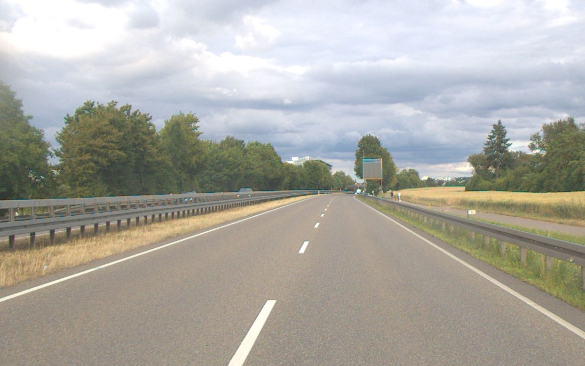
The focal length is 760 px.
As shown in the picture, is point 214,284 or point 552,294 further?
point 214,284

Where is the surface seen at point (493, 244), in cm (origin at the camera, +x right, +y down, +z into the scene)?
(513, 150, 1906)

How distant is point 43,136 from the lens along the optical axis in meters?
61.7

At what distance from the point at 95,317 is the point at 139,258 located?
7687mm

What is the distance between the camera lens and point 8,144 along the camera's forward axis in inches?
2325

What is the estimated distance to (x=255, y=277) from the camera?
1341 centimetres

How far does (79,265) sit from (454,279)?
7241 millimetres

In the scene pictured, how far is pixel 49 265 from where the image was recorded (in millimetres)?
15212

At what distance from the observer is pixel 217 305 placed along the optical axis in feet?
33.3

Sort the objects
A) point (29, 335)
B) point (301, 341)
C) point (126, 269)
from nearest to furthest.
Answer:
point (301, 341), point (29, 335), point (126, 269)

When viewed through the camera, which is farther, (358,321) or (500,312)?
(500,312)

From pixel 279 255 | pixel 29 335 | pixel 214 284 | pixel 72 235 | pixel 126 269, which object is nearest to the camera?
pixel 29 335

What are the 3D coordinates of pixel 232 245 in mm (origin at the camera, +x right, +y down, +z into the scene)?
(-1615, 1603, 20712)

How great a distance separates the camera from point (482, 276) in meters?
13.2

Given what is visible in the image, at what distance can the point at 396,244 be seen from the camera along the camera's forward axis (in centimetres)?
2132

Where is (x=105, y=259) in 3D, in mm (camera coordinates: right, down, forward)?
(-3993, 1560, 16738)

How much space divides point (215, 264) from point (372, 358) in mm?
9018

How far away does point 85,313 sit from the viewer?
9.52 meters

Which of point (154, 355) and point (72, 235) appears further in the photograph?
point (72, 235)

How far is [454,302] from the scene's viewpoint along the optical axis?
1028 centimetres

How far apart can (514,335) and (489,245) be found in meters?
11.6

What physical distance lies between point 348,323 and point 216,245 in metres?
12.4

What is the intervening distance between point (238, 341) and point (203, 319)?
126 cm
